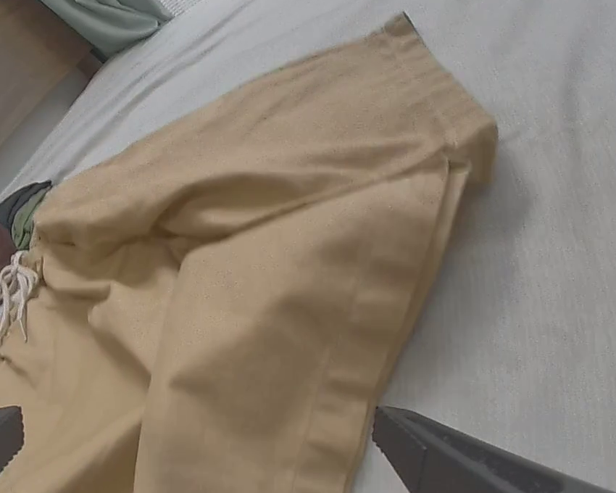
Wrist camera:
[request] What's the 3D distance the spot at (293, 430) to the spot at (251, 188)? I need it in cm. Round it.
[reply] around 12 cm
[request] What's the 3D distance the spot at (367, 296) to the spot at (465, 21)? I need it in cm. Round it.
[reply] around 26 cm
[request] What's the 3D distance the spot at (401, 162) to the spot at (322, 117)? I need it in cm. Round it.
[reply] around 10 cm
[request] At what distance from the camera does the spot at (293, 430) appear? I need it in cm. Round it.
[reply] around 14 cm
